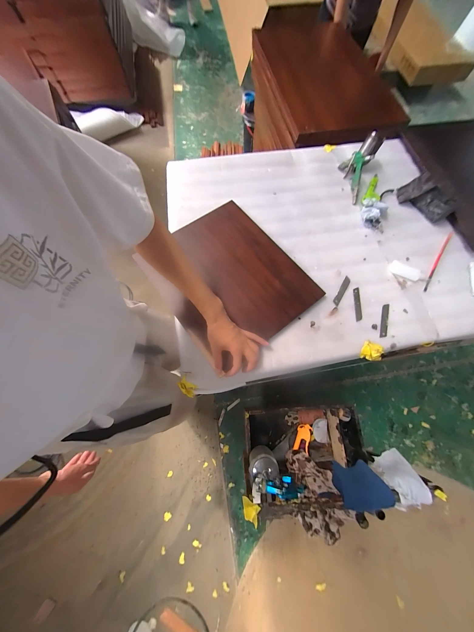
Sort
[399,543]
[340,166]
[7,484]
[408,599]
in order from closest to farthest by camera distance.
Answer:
[7,484]
[340,166]
[408,599]
[399,543]

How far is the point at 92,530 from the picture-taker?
1.176 m

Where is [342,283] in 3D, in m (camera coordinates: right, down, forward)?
(0.303, -0.093, 0.575)

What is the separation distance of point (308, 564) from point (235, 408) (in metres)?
0.896

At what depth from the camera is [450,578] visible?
102.8 centimetres

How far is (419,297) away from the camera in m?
0.560

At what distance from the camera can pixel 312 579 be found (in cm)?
109.2

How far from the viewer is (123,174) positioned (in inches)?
12.82

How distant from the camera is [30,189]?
0.649ft

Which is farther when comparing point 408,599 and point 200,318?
point 408,599

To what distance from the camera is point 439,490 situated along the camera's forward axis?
52.8 centimetres

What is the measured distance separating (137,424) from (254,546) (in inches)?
50.27

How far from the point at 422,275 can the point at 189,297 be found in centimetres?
65.8

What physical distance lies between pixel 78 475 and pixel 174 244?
1.953 feet

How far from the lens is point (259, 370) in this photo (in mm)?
495

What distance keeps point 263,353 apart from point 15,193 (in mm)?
472

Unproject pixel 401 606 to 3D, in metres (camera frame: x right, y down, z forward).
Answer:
(0.824, 1.448, 1.001)

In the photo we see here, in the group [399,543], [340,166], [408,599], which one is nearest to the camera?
[340,166]

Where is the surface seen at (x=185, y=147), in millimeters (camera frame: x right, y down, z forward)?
(-560, -1844, 2197)

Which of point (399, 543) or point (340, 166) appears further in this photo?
point (399, 543)

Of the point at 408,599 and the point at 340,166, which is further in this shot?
the point at 408,599

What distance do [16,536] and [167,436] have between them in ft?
3.246

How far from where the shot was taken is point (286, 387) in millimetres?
1423
